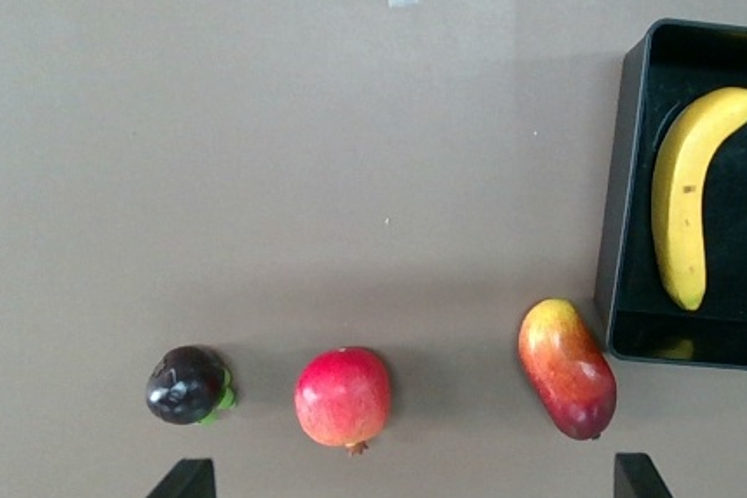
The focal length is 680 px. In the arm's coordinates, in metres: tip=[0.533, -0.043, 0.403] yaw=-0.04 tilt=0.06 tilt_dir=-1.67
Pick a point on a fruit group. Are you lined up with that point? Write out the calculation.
Fruit group: at (566, 366)
Where the gripper would land: (451, 218)
Error right in the image ≈ 0.089 m
Error up in the image ≈ -0.110 m
Image right, in the arm's axes = (cos(yaw), sin(yaw)) = (cos(-0.04), sin(-0.04)) = (0.999, -0.040)
Image up, in the arm's axes = (-sin(yaw), cos(yaw)) = (0.040, 0.999)
Move = error right × image right + error up × image up = 0.089 × (0.999, -0.040) + (-0.110) × (0.040, 0.999) = (0.085, -0.113) m
New position = tip + move = (0.533, -0.043) + (0.085, -0.113) = (0.618, -0.156) m
Length of the move = √(0.085² + (-0.113)²) = 0.141 m
Lined up (within 0.02 m)? 0.141 ≥ 0.02, so no
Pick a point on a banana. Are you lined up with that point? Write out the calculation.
Banana: at (721, 112)
Where the gripper would land: (451, 218)
Error right in the image ≈ 0.212 m
Error up in the image ≈ 0.086 m
Image right, in the arm's axes = (cos(yaw), sin(yaw)) = (cos(-0.04), sin(-0.04)) = (0.999, -0.040)
Image up, in the arm's axes = (-sin(yaw), cos(yaw)) = (0.040, 0.999)
Move = error right × image right + error up × image up = 0.212 × (0.999, -0.040) + 0.086 × (0.040, 0.999) = (0.215, 0.077) m
New position = tip + move = (0.533, -0.043) + (0.215, 0.077) = (0.748, 0.034) m
Length of the move = √(0.215² + 0.077²) = 0.228 m
Lined up (within 0.02 m)? 0.228 ≥ 0.02, so no
